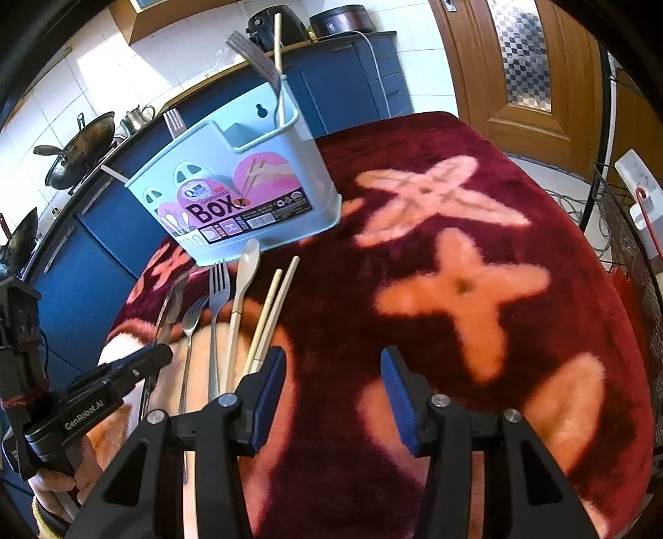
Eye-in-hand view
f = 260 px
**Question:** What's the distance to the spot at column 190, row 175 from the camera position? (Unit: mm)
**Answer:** About 174 mm.

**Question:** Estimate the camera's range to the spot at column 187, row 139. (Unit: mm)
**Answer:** About 148 mm.

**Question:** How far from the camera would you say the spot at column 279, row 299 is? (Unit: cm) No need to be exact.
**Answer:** About 18 cm.

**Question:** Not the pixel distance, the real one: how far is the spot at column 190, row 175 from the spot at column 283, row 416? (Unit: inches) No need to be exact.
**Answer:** About 8 in.

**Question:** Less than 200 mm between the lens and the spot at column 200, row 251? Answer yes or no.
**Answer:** No.

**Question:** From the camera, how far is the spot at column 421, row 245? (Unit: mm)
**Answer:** About 169 mm.

